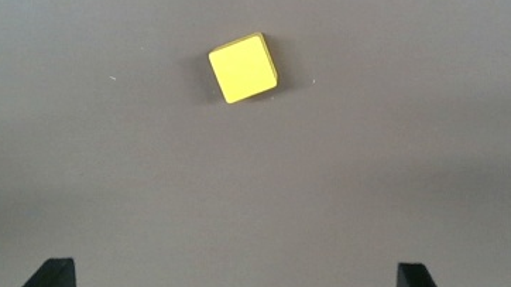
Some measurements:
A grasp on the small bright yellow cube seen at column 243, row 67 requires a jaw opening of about 5.1 centimeters.
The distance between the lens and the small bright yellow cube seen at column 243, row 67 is 48.7 centimeters.
